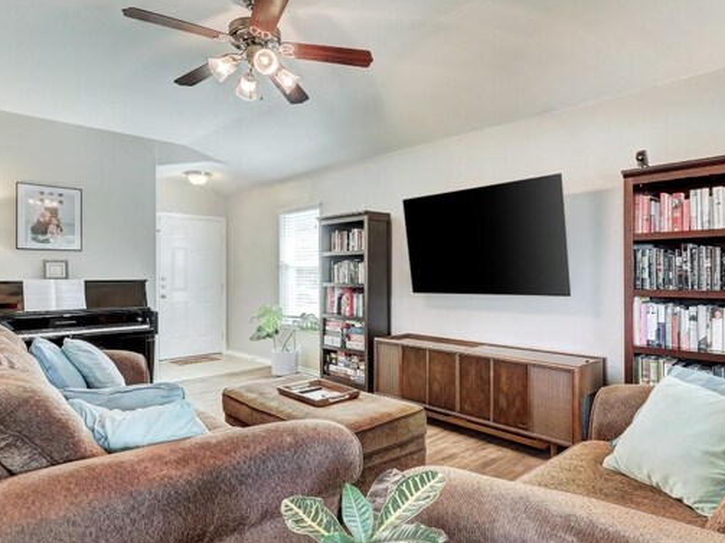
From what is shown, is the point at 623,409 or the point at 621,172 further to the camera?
the point at 621,172

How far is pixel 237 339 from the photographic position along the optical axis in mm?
6709

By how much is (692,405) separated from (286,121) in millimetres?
3965

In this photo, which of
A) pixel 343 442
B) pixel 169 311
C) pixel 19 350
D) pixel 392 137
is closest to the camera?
pixel 343 442

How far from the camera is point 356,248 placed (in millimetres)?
4556

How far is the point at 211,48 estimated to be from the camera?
3.38m

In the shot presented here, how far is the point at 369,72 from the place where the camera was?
356cm

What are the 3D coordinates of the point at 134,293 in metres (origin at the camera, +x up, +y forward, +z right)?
(-0.22, 4.84, -2.23)

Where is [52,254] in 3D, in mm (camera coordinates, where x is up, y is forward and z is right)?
(155, 4564, -2834)

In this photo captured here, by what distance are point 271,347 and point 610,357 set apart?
419 centimetres

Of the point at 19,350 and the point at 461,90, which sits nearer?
the point at 19,350

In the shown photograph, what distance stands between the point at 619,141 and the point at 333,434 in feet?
8.80

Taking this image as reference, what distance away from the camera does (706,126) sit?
2675 millimetres

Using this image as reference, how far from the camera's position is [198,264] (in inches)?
262

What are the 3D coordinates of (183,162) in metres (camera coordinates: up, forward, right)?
(1.19, 5.35, -1.93)

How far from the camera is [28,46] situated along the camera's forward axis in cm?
338

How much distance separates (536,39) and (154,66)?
8.85ft

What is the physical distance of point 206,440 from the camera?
135 cm

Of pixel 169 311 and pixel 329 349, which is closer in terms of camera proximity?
pixel 329 349

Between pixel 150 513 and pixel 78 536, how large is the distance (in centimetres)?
14

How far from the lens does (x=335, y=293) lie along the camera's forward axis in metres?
4.80

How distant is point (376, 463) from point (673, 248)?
6.81 ft

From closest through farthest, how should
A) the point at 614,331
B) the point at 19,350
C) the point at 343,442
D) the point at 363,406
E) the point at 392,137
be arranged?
the point at 343,442
the point at 19,350
the point at 363,406
the point at 614,331
the point at 392,137
